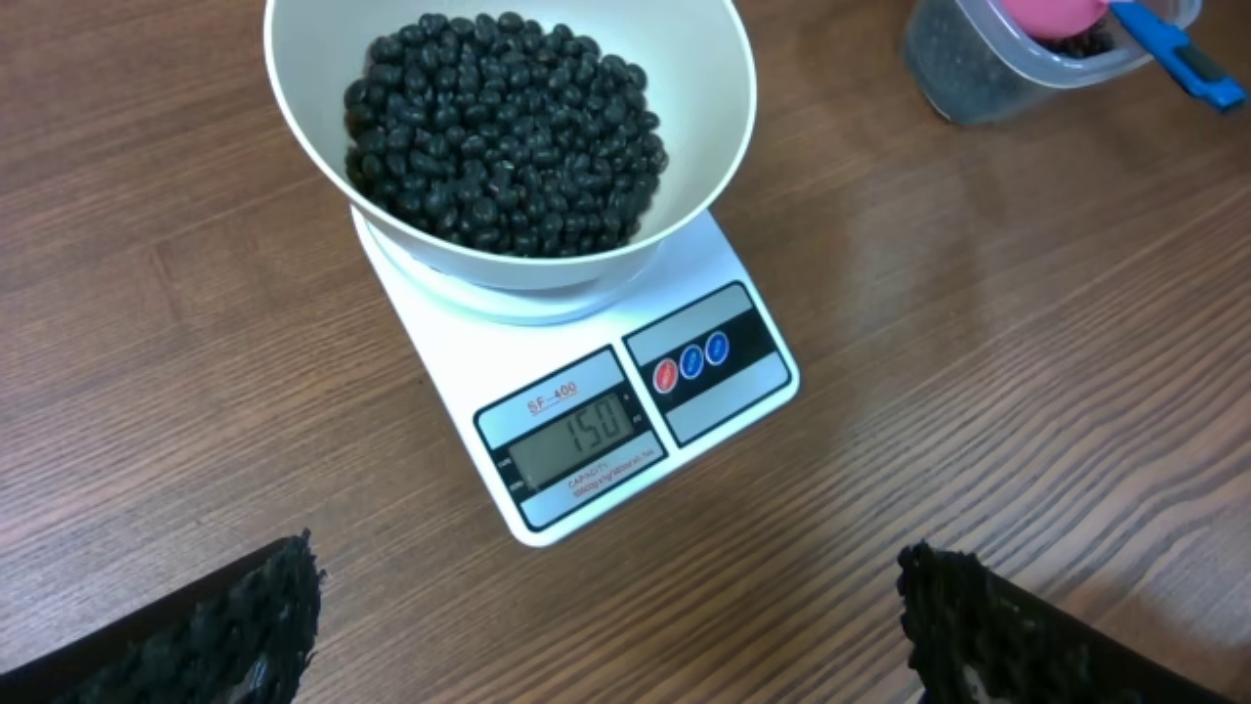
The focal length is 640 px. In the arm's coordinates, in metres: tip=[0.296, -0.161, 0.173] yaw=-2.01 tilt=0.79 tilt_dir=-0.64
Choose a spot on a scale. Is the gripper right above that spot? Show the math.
Scale: pixel (606, 374)
Where the gripper would land: (541, 563)
Gap right in the image: about 0.024 m
Gap up in the image: about 0.079 m
Image right, in the arm's axes = (cos(yaw), sin(yaw)) = (cos(-2.01), sin(-2.01)) = (-0.425, -0.905)
Image up, in the arm's axes = (-sin(yaw), cos(yaw)) = (0.905, -0.425)
Move = gap right * image right + gap up * image up = 0.024 * (-0.425, -0.905) + 0.079 * (0.905, -0.425) = (0.061, -0.055) m
Target = tip + move = (0.296, -0.161) + (0.061, -0.055) = (0.357, -0.216) m
Distance to move = sqrt(0.061^2 + (-0.055)^2) = 0.082 m
Lined up (within 0.02 m)? 0.082 >= 0.02, so no
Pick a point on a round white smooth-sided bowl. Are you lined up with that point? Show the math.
Round white smooth-sided bowl: pixel (679, 38)
Where the gripper would land: (541, 563)
Gap right in the image: about 0.044 m
Gap up in the image: about 0.213 m
Image right, in the arm's axes = (cos(yaw), sin(yaw)) = (cos(-2.01), sin(-2.01)) = (-0.425, -0.905)
Image up, in the arm's axes = (-sin(yaw), cos(yaw)) = (0.905, -0.425)
Move = gap right * image right + gap up * image up = 0.044 * (-0.425, -0.905) + 0.213 * (0.905, -0.425) = (0.174, -0.130) m
Target = tip + move = (0.296, -0.161) + (0.174, -0.130) = (0.470, -0.291) m
Distance to move = sqrt(0.174^2 + (-0.130)^2) = 0.217 m
Lined up (within 0.02 m)? 0.217 >= 0.02, so no
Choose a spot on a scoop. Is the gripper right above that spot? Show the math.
Scoop: pixel (1208, 79)
Where the gripper would land: (541, 563)
Gap right in the image: about 0.315 m
Gap up in the image: about 0.231 m
Image right, in the arm's axes = (cos(yaw), sin(yaw)) = (cos(-2.01), sin(-2.01)) = (-0.425, -0.905)
Image up, in the arm's axes = (-sin(yaw), cos(yaw)) = (0.905, -0.425)
Move = gap right * image right + gap up * image up = 0.315 * (-0.425, -0.905) + 0.231 * (0.905, -0.425) = (0.075, -0.383) m
Target = tip + move = (0.296, -0.161) + (0.075, -0.383) = (0.371, -0.544) m
Distance to move = sqrt(0.075^2 + (-0.383)^2) = 0.390 m
Lined up (within 0.02 m)? 0.390 >= 0.02, so no
